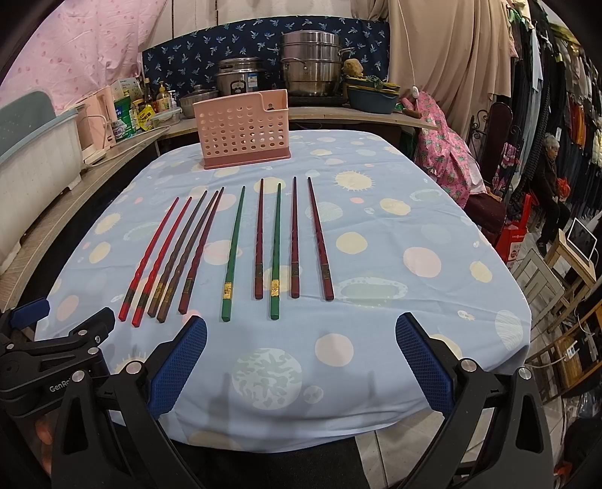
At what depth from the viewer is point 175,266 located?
0.240m

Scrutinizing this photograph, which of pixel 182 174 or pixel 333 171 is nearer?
pixel 333 171

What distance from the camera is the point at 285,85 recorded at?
850mm

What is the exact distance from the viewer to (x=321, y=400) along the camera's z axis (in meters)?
0.142

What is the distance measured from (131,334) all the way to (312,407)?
18.0cm

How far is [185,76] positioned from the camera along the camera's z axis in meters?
0.935

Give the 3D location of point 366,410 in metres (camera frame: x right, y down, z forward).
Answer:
(0.048, 0.118, 0.141)

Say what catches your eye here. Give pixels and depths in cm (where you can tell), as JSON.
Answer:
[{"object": "beige curtain", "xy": [444, 56]}, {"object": "desk", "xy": [432, 210], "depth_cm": 30.8}, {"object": "navy patterned cloth", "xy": [196, 63]}, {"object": "pink perforated holder", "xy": [245, 129], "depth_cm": 39.8}, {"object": "rice cooker", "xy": [235, 81], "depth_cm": 80.2}, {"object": "light blue cloth", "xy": [376, 233], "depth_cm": 27.0}]

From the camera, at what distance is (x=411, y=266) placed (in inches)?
9.05

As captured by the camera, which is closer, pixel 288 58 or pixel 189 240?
pixel 189 240

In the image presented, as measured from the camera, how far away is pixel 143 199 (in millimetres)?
368

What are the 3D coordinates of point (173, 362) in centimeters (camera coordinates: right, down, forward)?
(-5.0, 4.3, 7.4)

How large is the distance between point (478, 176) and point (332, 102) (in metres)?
0.793

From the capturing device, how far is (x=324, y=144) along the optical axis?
1.696ft

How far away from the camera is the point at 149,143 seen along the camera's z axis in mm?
538

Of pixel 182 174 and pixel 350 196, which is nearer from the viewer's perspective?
pixel 350 196

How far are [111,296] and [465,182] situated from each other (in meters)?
1.230

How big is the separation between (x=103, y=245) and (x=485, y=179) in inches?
67.60
